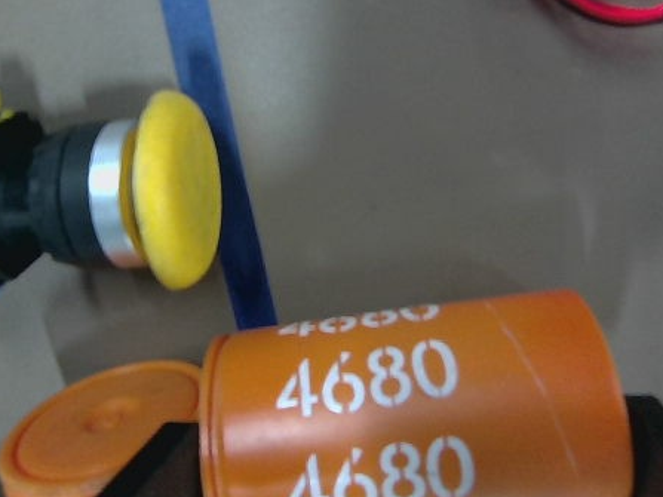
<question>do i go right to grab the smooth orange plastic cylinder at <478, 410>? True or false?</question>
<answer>True</answer>
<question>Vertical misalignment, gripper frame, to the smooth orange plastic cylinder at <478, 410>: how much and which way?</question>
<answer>0.8 inches up</answer>
